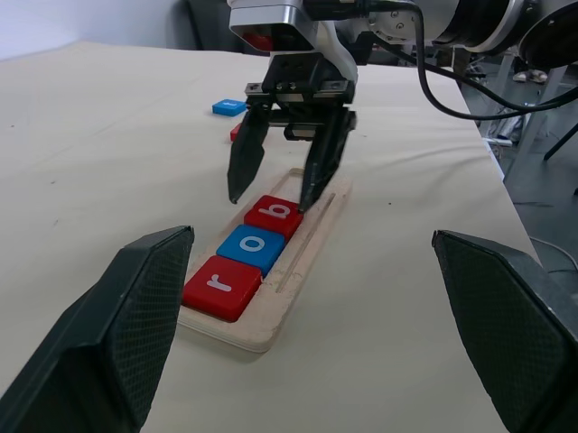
The wooden tray at (312, 248) has a depth from the camera of 0.20 m.
In this photo, of pixel (530, 313) and pixel (481, 160), the more distant one is pixel (481, 160).
Pixel (451, 34) lies at roughly 0.25 m from the camera.
Pixel (487, 264) is at a depth of 0.08 m.
Of pixel (347, 49) and pixel (465, 308), the lower depth value goes to pixel (465, 308).
Looking through the camera, pixel (276, 348) is about 0.15 m away.
